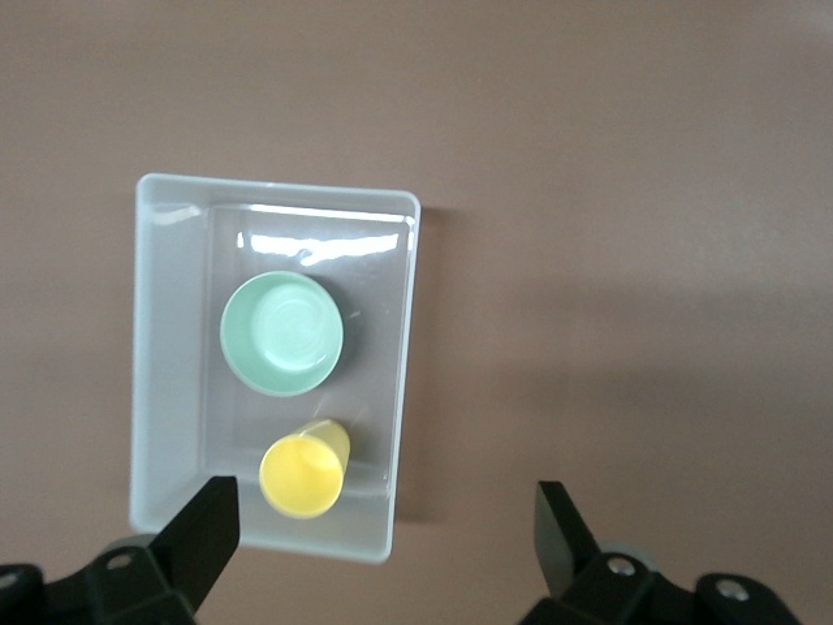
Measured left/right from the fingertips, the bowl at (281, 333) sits 137 millimeters left.
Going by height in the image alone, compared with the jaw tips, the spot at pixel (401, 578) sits lower.
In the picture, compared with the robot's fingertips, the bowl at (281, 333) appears higher.
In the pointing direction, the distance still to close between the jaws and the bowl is 372 millimeters.
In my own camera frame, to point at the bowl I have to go up.
